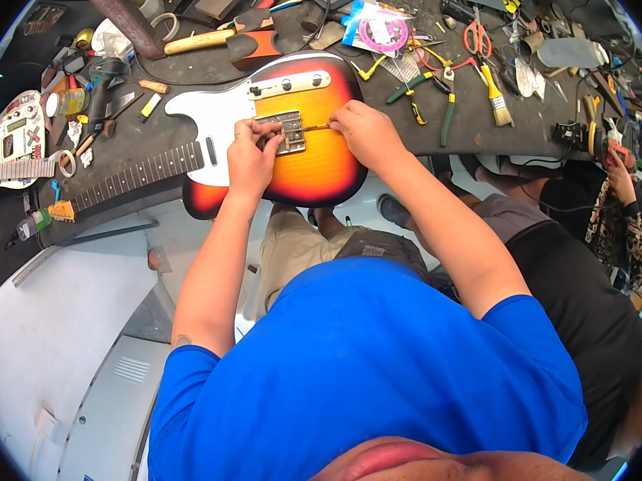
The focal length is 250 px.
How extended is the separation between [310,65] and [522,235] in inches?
23.65

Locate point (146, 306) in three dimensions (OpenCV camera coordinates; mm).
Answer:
(-1223, 465, 1360)

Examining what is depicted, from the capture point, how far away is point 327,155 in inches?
17.67

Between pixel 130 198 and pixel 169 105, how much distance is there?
10.23 inches

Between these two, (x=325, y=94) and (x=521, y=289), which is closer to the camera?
(x=521, y=289)

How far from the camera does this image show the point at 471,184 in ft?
4.151

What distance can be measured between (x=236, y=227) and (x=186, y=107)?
0.895ft

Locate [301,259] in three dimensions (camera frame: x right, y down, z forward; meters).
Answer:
(-0.045, 0.045, 0.581)

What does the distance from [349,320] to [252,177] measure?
0.260 m

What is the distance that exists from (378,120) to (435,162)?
3.450 ft

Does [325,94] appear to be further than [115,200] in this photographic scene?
No

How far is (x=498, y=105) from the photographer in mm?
427

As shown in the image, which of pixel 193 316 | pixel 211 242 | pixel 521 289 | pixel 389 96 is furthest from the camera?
pixel 389 96

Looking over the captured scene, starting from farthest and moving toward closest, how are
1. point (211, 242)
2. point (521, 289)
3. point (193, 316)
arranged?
point (211, 242) → point (193, 316) → point (521, 289)

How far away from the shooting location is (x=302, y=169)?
46.3 cm

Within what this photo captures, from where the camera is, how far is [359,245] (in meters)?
0.530

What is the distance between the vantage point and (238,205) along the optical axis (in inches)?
14.89

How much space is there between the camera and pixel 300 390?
188 mm

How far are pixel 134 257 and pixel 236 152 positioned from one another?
1400 mm

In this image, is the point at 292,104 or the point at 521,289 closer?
the point at 521,289

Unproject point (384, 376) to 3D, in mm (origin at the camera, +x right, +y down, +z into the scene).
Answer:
(55, 120, 188)

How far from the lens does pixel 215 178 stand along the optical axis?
44.6 centimetres

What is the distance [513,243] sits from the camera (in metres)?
0.451
